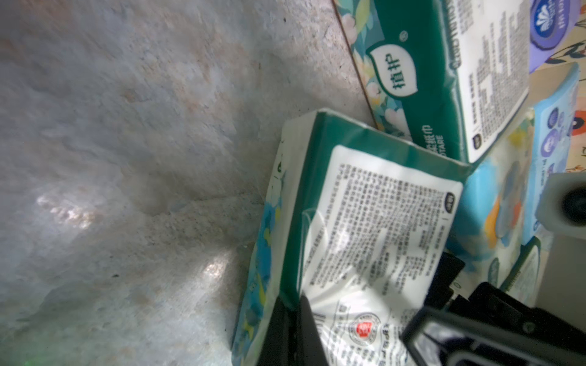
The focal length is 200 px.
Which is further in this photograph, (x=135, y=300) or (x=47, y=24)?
(x=135, y=300)

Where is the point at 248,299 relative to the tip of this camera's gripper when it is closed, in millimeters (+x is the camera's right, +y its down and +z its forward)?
(-23, 10, 21)

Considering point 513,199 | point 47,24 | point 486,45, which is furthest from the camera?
point 513,199

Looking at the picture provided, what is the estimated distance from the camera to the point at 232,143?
0.106 m

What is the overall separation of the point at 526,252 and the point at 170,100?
1.079ft

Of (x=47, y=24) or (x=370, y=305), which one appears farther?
(x=370, y=305)

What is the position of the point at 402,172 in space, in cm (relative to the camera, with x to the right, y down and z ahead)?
(5.1, -0.6, 9.3)

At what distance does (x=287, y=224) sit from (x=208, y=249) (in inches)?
2.11

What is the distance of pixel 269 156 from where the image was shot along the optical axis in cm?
11.6

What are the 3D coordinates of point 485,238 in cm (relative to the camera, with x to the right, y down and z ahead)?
(13.9, 3.4, 14.5)

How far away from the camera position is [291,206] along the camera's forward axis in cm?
8.3

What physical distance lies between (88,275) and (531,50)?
9.75 inches

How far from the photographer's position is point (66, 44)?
7.4 cm

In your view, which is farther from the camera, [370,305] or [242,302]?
[242,302]

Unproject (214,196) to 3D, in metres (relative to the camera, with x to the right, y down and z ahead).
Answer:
(-0.039, 0.005, 0.107)

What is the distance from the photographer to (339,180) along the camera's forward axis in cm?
8.1

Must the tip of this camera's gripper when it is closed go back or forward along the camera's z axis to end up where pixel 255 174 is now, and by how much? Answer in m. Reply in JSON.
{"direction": "forward", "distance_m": 0.020}

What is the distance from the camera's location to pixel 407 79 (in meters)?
0.107

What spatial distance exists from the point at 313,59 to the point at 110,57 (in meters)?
0.094

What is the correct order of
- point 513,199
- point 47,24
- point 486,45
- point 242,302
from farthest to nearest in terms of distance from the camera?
1. point 513,199
2. point 242,302
3. point 486,45
4. point 47,24

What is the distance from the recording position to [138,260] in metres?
0.097

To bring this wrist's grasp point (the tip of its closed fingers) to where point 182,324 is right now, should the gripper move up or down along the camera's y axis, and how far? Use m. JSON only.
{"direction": "down", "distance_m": 0.021}

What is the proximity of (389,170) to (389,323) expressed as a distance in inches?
3.07

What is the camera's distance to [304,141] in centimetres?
8.2

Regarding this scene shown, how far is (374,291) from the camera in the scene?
101mm

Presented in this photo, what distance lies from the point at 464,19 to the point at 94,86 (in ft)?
0.488

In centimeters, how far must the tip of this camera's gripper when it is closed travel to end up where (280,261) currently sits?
2.5
